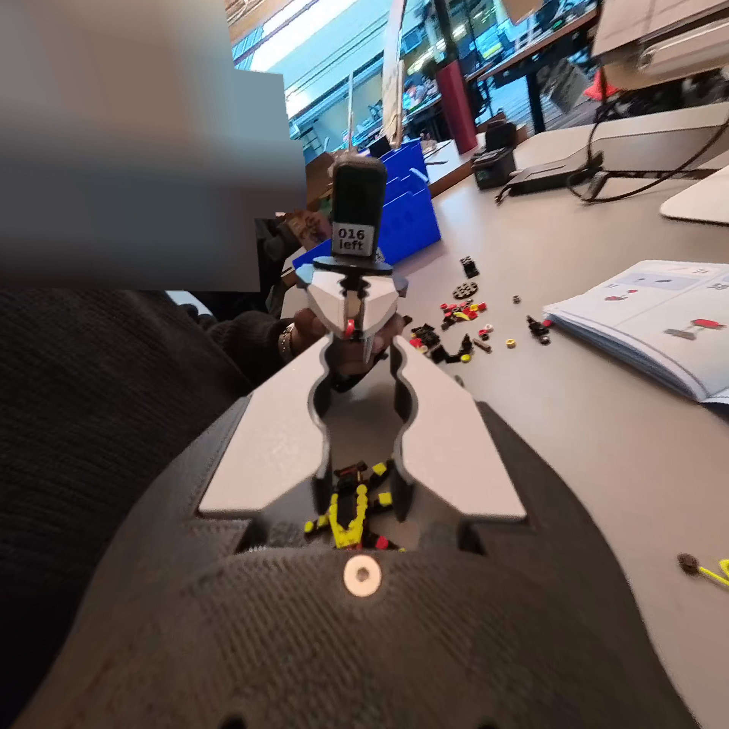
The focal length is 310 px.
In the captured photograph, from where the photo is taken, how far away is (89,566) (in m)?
0.15

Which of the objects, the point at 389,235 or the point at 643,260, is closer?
the point at 643,260

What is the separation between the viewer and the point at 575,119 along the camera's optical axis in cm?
278.9

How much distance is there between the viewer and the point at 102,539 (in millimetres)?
162

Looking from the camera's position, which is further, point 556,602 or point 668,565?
point 668,565

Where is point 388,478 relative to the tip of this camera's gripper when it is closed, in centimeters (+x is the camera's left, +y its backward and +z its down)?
(-1.9, -9.8, 10.8)

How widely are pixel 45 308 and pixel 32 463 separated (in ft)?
0.33

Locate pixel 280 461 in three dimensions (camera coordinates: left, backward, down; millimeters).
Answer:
(20, -74, 23)

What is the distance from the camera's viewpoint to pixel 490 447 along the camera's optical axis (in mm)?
78

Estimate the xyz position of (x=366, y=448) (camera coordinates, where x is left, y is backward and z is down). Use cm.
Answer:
(-0.2, -28.6, 7.9)

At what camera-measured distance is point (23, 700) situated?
13.2cm

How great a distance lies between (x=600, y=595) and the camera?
51mm

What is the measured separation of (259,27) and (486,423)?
22.101 ft

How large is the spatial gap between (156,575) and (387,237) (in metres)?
0.58

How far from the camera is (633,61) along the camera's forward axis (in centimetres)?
26.5

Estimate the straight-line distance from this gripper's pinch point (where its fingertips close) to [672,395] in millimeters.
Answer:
199

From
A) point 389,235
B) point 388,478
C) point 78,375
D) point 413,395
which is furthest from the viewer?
point 389,235

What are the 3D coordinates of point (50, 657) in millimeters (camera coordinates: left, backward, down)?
(142, -138, 132)

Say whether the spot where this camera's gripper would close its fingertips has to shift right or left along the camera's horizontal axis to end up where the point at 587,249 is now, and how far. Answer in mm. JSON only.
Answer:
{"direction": "right", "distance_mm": 246}

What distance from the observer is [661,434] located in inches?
7.06

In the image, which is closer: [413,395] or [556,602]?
[556,602]

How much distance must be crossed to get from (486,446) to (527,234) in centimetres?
44.9

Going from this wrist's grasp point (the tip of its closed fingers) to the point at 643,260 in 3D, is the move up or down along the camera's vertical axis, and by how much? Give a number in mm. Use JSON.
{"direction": "up", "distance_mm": 81}

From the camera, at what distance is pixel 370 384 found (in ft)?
1.17

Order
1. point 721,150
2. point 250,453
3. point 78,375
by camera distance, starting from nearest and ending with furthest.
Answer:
point 250,453 < point 78,375 < point 721,150

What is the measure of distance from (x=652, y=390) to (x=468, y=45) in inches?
217.49

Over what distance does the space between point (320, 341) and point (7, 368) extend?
17.2 centimetres
